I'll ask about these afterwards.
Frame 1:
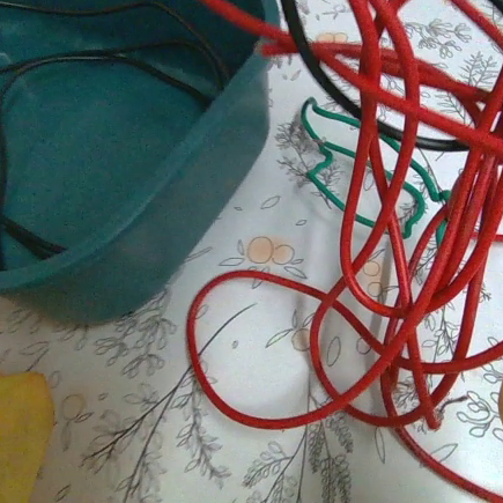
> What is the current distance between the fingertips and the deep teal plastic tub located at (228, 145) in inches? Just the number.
3.9
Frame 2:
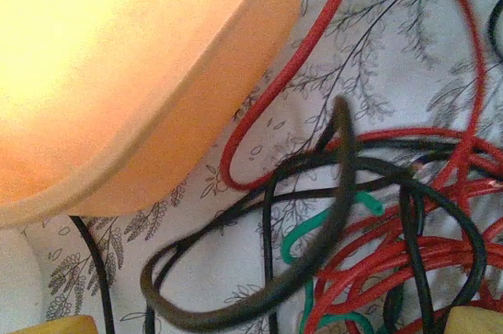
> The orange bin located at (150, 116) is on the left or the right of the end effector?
left
